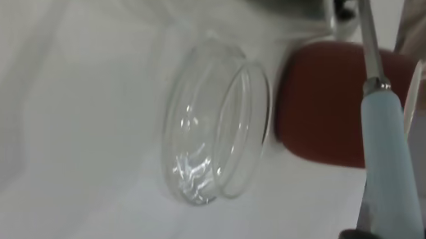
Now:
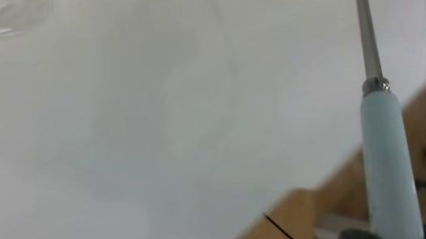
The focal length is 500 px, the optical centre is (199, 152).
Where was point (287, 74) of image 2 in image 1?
[299, 234]
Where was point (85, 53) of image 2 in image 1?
[216, 212]
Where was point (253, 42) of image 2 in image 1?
[292, 205]
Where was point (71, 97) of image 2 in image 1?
out of view
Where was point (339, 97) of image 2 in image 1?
out of view
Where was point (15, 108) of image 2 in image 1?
out of view
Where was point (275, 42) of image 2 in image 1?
[300, 205]
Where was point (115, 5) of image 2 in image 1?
[242, 168]
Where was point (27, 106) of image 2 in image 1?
out of view
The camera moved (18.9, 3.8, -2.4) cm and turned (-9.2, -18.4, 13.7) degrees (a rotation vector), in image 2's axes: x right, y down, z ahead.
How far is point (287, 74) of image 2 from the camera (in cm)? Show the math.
Same point in image 1: (299, 234)
Lens distortion: small
Corrected for the turn = (299, 234) rotated by (9.2, 18.4, -13.7) degrees = (490, 109)
Disparity in x = 490 − 287 = 203 px
Pixels from centre = 490 − 199 = 291 px
Depth = (focal length × move right − pixels from centre × move ahead) / disparity = (500 × 18.9 − 291 × (-2.4)) / 203 = (9450 − (-698.4)) / 203 = 10148.4 / 203 = 50.0 cm
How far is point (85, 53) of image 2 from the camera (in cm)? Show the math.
Same point in image 1: (216, 212)
Lens distortion: small
Corrected for the turn = (216, 212) rotated by (9.2, 18.4, -13.7) degrees = (388, 107)
Disparity in x = 388 − 85 = 303 px
Pixels from centre = 388 − 199 = 189 px
Depth = (focal length × move right − pixels from centre × move ahead) / disparity = (500 × 18.9 − 189 × (-2.4)) / 303 = (9450 − (-453.6)) / 303 = 9903.6 / 303 = 32.7 cm
